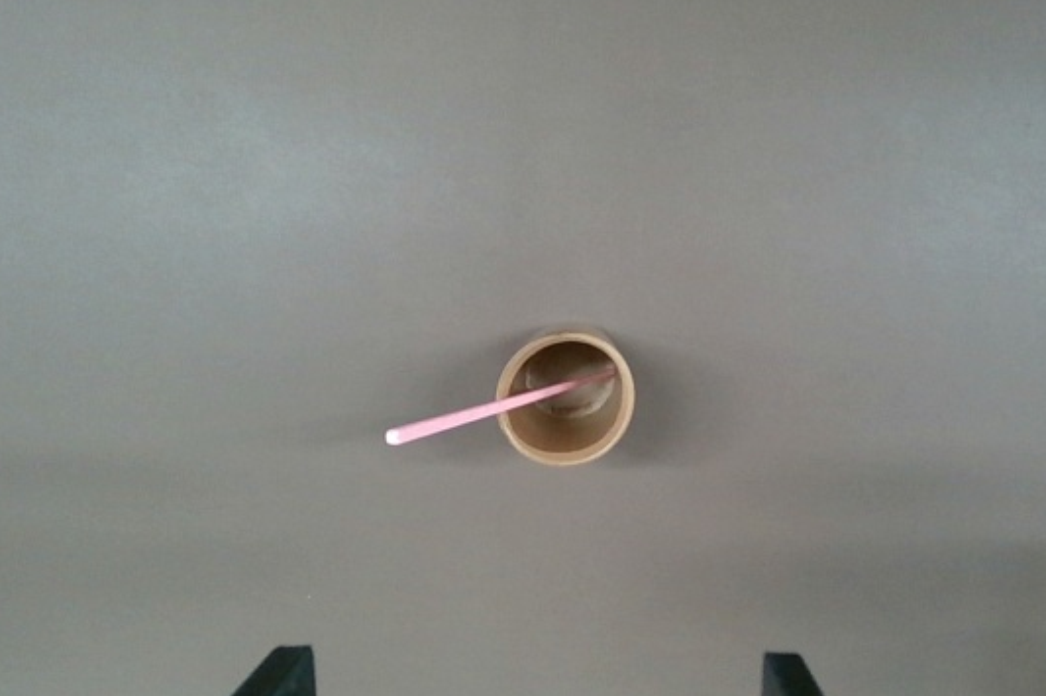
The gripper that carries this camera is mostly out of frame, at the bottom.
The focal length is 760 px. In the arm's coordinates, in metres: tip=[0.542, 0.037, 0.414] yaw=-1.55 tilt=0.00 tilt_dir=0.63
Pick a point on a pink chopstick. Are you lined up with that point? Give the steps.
Pink chopstick: at (426, 428)
Going straight down, the gripper lands at: (576, 410)
Offset right in the image: about -0.073 m
Offset up in the image: about 0.018 m, after correcting for the viewing angle (in raw pixels, the point is below the landing spot)
Image right, in the arm's axes = (cos(yaw), sin(yaw)) = (cos(-1.55), sin(-1.55)) = (0.021, -1.000)
Image up, in the arm's axes = (-sin(yaw), cos(yaw)) = (1.000, 0.021)
Move = offset right * image right + offset up * image up = -0.073 * (0.021, -1.000) + 0.018 * (1.000, 0.021) = (0.016, 0.073) m
Goal = tip + move = (0.542, 0.037) + (0.016, 0.073) = (0.558, 0.110) m
Distance to move = sqrt(0.016^2 + 0.073^2) = 0.075 m
Lined up (within 0.02 m)? 0.075 >= 0.02, so no
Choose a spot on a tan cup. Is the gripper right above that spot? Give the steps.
Tan cup: at (548, 424)
Going straight down, the gripper lands at: (576, 410)
Offset right in the image: about -0.019 m
Offset up in the image: about -0.005 m
Image right, in the arm's axes = (cos(yaw), sin(yaw)) = (cos(-1.55), sin(-1.55)) = (0.021, -1.000)
Image up, in the arm's axes = (-sin(yaw), cos(yaw)) = (1.000, 0.021)
Move = offset right * image right + offset up * image up = -0.019 * (0.021, -1.000) + (-0.005) * (1.000, 0.021) = (-0.005, 0.019) m
Goal = tip + move = (0.542, 0.037) + (-0.005, 0.019) = (0.537, 0.056) m
Distance to move = sqrt((-0.005)^2 + 0.019^2) = 0.01965 m
Lined up (within 0.02 m)? 0.01965 < 0.02, so yes
